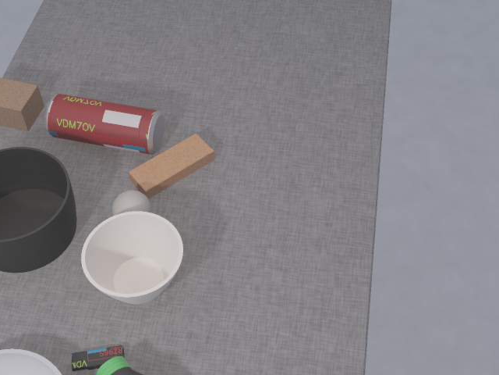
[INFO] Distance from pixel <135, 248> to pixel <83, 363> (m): 0.134m
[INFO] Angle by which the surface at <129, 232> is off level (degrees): 68°
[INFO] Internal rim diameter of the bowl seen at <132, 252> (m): 0.094m
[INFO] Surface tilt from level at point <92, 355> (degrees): 0°
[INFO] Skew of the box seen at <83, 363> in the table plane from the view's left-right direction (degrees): 10°
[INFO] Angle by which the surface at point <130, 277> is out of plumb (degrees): 90°
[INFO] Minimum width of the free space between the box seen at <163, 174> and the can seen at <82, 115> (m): 0.007m
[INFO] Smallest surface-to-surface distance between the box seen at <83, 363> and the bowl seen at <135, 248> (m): 0.042m
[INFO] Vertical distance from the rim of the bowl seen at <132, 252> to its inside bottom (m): 0.050m
